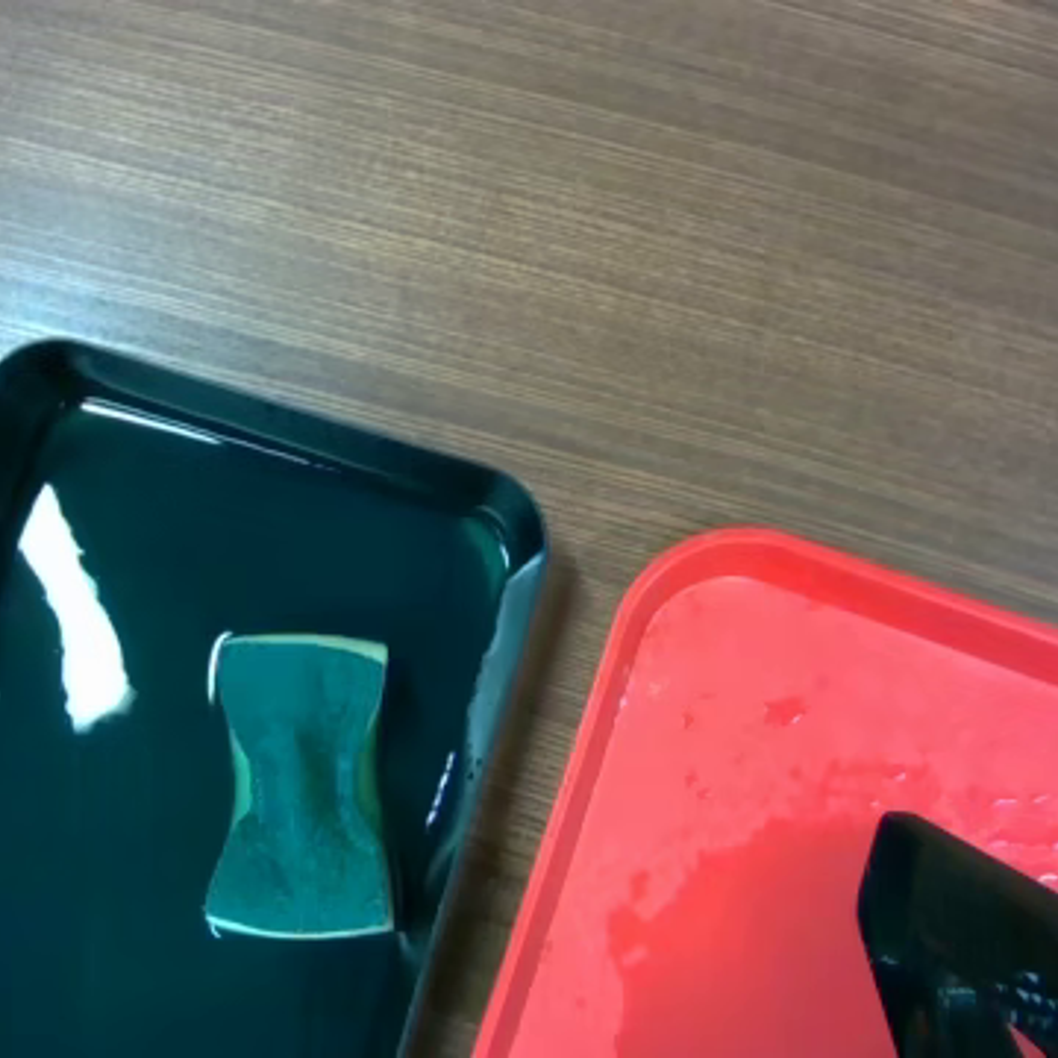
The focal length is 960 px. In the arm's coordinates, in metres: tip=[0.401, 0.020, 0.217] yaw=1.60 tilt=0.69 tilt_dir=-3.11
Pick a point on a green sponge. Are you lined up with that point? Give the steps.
Green sponge: pixel (301, 880)
Where the gripper would land if lowered straight down: (389, 789)
Gap right in the picture ≈ -0.026 m
Gap up in the picture ≈ -0.024 m
Picture right, in the arm's axes = (cos(yaw), sin(yaw)) = (cos(1.60), sin(1.60)) = (-0.029, 1.000)
Picture up, in the arm's axes = (-sin(yaw), cos(yaw)) = (-1.000, -0.029)
Move = gap right · picture right + gap up · picture up = -0.026 · (-0.029, 1.000) + (-0.024) · (-1.000, -0.029) = (0.025, -0.025) m
Goal = tip + move = (0.401, 0.020) + (0.025, -0.025) = (0.426, -0.005) m
Length of the move = √(0.025² + (-0.025)²) = 0.035 m
Lined up (within 0.02 m)? 0.035 ≥ 0.02, so no
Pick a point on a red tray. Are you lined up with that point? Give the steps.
Red tray: pixel (821, 695)
Where the gripper would land if lowered straight down: (389, 789)
Gap right in the picture ≈ 0.145 m
Gap up in the picture ≈ 0.032 m
Picture right, in the arm's axes = (cos(yaw), sin(yaw)) = (cos(1.60), sin(1.60)) = (-0.029, 1.000)
Picture up, in the arm's axes = (-sin(yaw), cos(yaw)) = (-1.000, -0.029)
Move = gap right · picture right + gap up · picture up = 0.145 · (-0.029, 1.000) + 0.032 · (-1.000, -0.029) = (-0.036, 0.144) m
Goal = tip + move = (0.401, 0.020) + (-0.036, 0.144) = (0.365, 0.164) m
Length of the move = √((-0.036)² + 0.144²) = 0.148 m
Lined up (within 0.02 m)? 0.148 ≥ 0.02, so no
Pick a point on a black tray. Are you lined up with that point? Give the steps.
Black tray: pixel (265, 518)
Where the gripper would land if lowered straight down: (389, 789)
Gap right in the picture ≈ -0.043 m
Gap up in the picture ≈ 0.091 m
Picture right, in the arm's axes = (cos(yaw), sin(yaw)) = (cos(1.60), sin(1.60)) = (-0.029, 1.000)
Picture up, in the arm's axes = (-sin(yaw), cos(yaw)) = (-1.000, -0.029)
Move = gap right · picture right + gap up · picture up = -0.043 · (-0.029, 1.000) + 0.091 · (-1.000, -0.029) = (-0.090, -0.046) m
Goal = tip + move = (0.401, 0.020) + (-0.090, -0.046) = (0.311, -0.026) m
Length of the move = √((-0.090)² + (-0.046)²) = 0.101 m
Lined up (within 0.02 m)? 0.101 ≥ 0.02, so no
